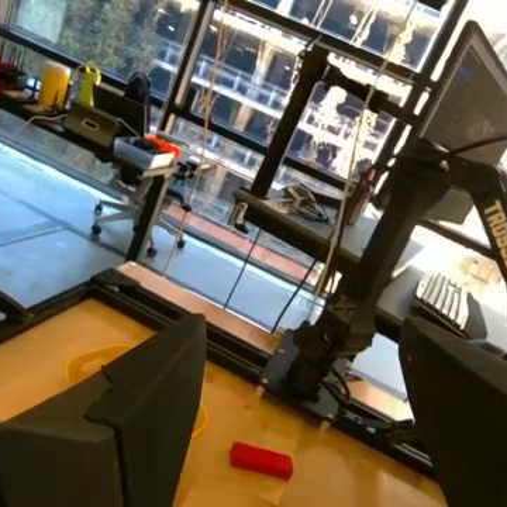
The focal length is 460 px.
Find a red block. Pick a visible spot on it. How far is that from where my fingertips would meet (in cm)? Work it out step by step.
Where the fingertips would meet: at (305, 337), depth ~ 11.0 cm
Red block: at (266, 462), depth ~ 53.6 cm
Ahead = object depth - fingertip depth = 53.6 - 11.0 = 42.6 cm
Right of the fingertips ~ -0.6 cm
Down from the fingertips ~ 22.3 cm
Straight-line distance = sqrt(ahead**2 + right**2 + down**2) = sqrt(42.6**2 + (-0.6)**2 + 22.3**2) = 48.1 cm
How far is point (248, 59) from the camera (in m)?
3.28
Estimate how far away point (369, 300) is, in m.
0.64
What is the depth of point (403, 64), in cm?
310.1
